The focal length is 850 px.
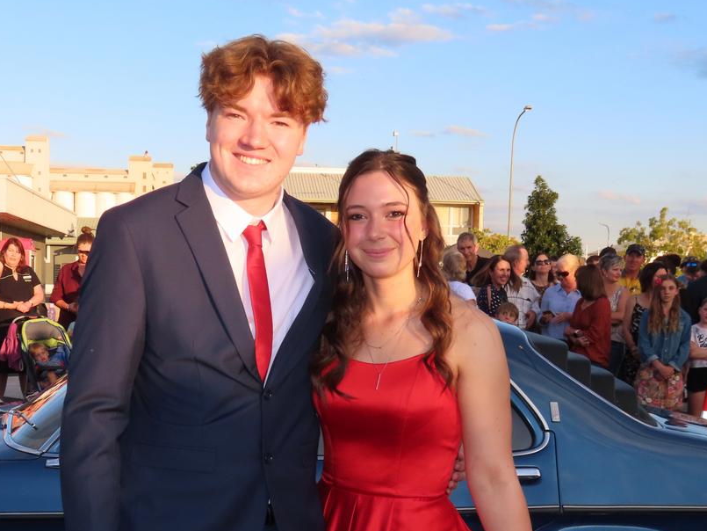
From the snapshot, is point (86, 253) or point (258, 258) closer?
point (258, 258)

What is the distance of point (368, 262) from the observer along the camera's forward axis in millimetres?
2191

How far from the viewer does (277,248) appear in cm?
201

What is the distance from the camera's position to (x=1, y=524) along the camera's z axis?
2946 millimetres

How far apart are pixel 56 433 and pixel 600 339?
521 cm

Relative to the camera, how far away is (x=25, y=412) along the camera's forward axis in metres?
3.56

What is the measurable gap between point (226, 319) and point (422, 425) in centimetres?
64

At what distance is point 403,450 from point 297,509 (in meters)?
0.40

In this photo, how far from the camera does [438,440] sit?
86.1 inches

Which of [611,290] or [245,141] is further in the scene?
[611,290]

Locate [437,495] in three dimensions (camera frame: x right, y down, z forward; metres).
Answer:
(0.22, 0.60, 2.24)

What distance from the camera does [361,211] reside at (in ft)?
7.25

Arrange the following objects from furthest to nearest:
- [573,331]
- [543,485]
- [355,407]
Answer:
[573,331], [543,485], [355,407]

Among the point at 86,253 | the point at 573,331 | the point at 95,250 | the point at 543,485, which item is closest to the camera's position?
the point at 95,250

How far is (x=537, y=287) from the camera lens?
9596 millimetres

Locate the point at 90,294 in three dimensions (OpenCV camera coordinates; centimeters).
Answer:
(-55, 6, 173)

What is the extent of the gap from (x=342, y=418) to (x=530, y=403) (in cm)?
126

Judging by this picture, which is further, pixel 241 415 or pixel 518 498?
pixel 518 498

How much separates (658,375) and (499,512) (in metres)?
5.24

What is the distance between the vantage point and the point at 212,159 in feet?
6.35

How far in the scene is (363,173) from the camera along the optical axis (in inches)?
88.6

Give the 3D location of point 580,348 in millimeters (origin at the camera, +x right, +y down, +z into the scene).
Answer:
(1913, 701, 7364)

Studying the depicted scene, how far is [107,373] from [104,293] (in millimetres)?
164
